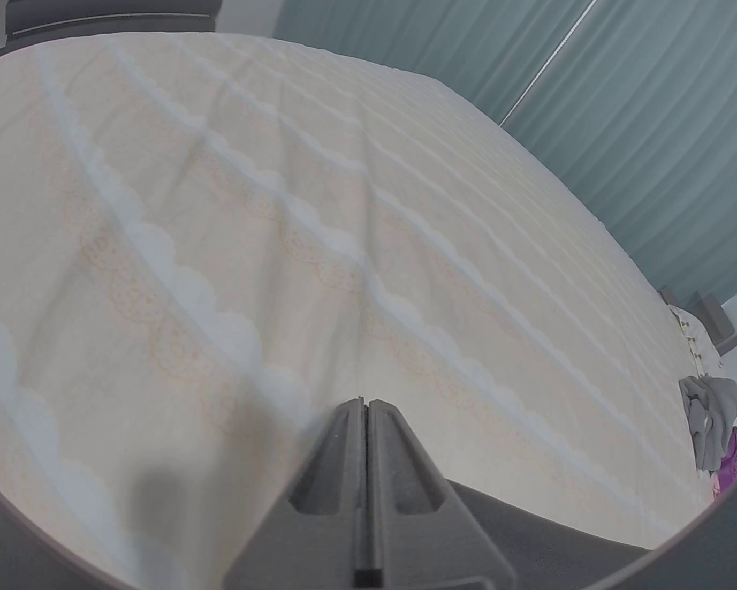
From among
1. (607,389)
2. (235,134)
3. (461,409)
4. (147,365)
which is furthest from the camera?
(607,389)

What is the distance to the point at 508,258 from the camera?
9.60 inches

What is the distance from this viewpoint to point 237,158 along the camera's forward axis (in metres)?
0.15

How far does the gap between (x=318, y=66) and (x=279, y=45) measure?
0.10m

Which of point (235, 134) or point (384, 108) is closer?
point (235, 134)

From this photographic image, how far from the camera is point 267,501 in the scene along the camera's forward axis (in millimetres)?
78

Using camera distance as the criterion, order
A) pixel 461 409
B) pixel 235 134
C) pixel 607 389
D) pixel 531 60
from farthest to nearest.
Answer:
1. pixel 531 60
2. pixel 607 389
3. pixel 235 134
4. pixel 461 409

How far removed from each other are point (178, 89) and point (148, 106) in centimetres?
4.0

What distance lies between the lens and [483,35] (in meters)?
0.91

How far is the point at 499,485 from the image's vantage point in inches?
4.59

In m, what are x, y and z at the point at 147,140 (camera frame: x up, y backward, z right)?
(0.092, -0.126, -0.137)

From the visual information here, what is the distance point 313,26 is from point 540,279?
2.01 meters

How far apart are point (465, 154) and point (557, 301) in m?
0.26

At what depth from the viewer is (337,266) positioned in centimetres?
14.3

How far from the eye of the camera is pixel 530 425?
14.6 cm

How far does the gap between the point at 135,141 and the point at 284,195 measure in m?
0.10

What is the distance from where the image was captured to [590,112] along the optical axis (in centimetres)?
88.6

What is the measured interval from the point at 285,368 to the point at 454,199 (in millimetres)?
227

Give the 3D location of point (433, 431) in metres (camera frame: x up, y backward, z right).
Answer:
(-0.062, -0.119, 0.029)

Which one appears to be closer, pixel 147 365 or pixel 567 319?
pixel 147 365

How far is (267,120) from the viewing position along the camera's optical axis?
7.51 inches

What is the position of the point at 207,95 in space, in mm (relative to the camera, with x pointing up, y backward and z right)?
(165, -176, -137)

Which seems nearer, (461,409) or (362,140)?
(461,409)
